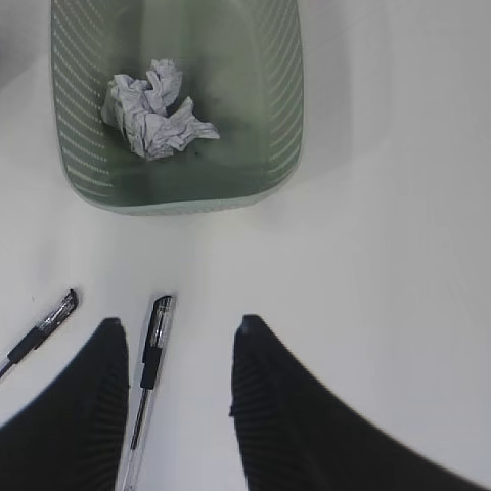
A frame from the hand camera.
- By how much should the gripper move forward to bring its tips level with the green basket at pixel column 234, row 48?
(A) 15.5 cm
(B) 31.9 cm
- B
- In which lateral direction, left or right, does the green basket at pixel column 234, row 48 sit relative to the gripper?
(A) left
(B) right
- B
